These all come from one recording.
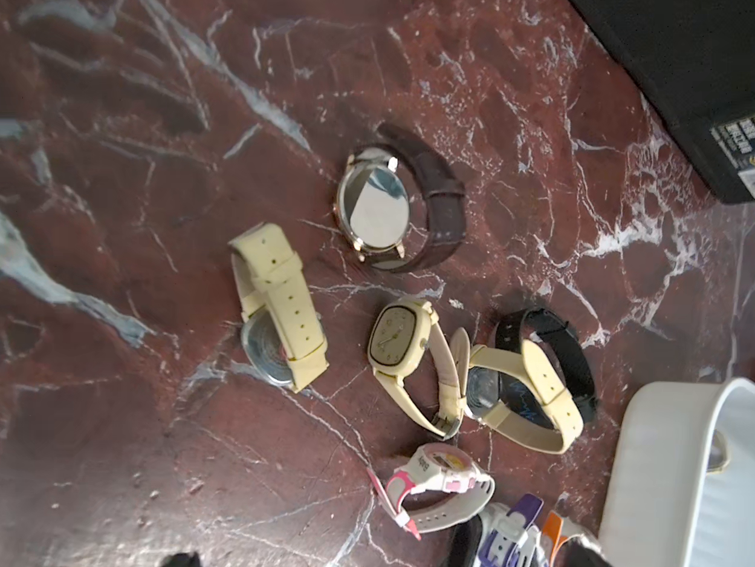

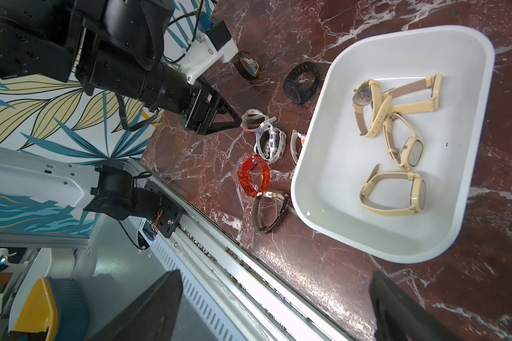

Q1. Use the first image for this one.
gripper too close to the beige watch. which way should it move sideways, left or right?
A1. left

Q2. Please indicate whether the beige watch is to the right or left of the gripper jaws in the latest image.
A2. right

